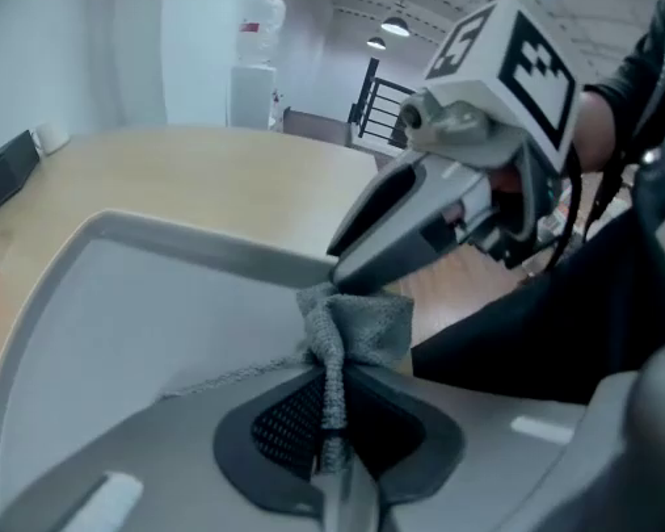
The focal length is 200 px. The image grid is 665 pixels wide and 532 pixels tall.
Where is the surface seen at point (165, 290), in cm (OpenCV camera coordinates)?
(-11.7, 1.7, 11.4)

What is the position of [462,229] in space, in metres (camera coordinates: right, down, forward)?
(0.070, -0.020, 0.095)

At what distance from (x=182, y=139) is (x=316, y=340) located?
0.414 metres

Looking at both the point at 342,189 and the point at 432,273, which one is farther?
the point at 432,273

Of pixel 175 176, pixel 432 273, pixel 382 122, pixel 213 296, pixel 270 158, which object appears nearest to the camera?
pixel 213 296

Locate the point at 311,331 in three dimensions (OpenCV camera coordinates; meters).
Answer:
(-0.012, 0.038, 0.110)

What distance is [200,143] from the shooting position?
0.891 feet

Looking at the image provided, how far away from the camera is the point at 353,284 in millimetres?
116

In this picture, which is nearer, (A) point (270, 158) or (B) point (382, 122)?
(A) point (270, 158)

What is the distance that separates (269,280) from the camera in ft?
0.450

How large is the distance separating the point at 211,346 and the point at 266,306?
43 mm

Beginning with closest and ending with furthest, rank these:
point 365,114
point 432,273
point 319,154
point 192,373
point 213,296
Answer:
point 192,373 → point 213,296 → point 319,154 → point 432,273 → point 365,114

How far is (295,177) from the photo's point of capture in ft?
0.844

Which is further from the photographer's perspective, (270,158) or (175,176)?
(270,158)

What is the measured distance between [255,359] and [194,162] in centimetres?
29.0

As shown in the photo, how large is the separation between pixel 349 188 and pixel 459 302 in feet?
4.938

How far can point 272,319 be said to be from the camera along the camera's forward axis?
0.123 m

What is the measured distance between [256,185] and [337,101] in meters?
4.550

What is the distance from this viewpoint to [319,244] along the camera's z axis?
0.636ft

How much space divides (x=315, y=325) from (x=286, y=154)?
291 mm

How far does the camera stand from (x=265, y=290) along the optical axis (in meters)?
0.133

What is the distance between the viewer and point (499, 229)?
109 millimetres

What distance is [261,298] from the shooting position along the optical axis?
13.0 centimetres
